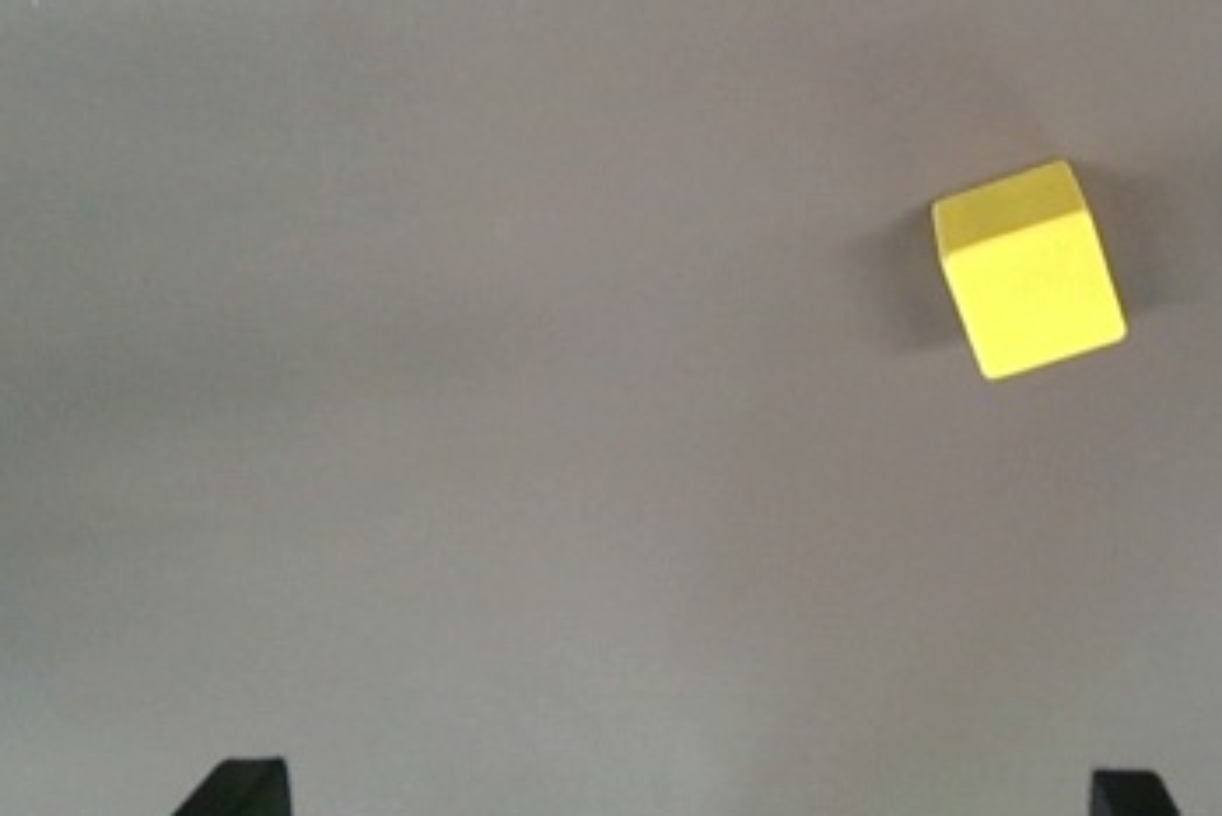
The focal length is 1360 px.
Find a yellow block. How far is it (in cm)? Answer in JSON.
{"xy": [1020, 253], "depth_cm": 43.5}
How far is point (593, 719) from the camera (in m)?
0.587
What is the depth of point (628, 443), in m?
0.523
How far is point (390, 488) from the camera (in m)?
0.535
